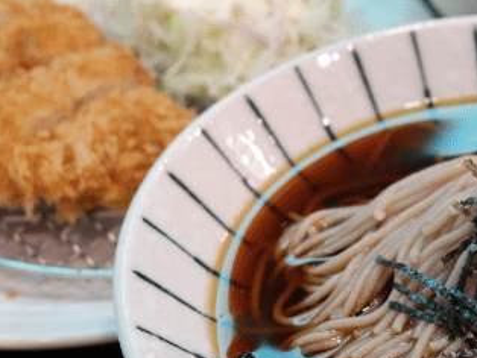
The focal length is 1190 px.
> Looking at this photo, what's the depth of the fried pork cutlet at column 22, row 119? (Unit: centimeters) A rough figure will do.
36
